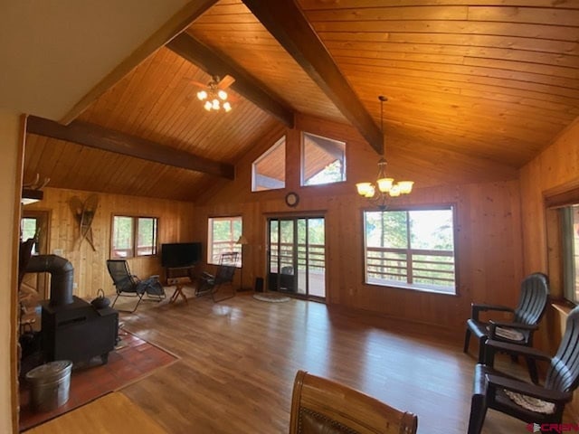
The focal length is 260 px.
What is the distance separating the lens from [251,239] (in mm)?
6754

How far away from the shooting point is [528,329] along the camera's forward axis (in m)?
2.62

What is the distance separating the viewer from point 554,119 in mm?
2148

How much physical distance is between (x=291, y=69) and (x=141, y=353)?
4.15 m

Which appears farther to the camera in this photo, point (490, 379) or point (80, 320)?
point (80, 320)

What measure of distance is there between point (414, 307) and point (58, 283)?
507 centimetres

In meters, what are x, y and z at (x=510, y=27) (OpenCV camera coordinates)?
(1.22, -1.05, 1.41)

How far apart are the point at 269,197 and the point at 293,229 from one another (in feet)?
3.48

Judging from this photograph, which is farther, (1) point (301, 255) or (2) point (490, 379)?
(1) point (301, 255)

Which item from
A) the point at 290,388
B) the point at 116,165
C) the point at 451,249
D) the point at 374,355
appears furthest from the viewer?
the point at 116,165

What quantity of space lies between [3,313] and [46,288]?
553cm

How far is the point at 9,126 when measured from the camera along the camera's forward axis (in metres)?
1.31

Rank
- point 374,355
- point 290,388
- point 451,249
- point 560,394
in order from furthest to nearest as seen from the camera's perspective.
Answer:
point 451,249 → point 374,355 → point 290,388 → point 560,394

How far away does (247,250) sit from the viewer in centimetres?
680

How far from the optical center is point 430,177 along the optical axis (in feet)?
14.0

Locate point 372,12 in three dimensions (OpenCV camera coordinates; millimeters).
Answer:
(536, -1326, 1656)

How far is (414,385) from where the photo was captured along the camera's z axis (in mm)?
2588

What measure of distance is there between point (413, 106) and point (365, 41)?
1.21 meters

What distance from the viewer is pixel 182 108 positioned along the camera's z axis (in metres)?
4.86

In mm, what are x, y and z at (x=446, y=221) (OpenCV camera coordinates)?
(2589, 82, 4223)

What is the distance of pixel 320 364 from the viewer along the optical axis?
2.97 meters

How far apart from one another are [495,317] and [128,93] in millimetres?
6655

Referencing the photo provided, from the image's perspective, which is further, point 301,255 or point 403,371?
point 301,255
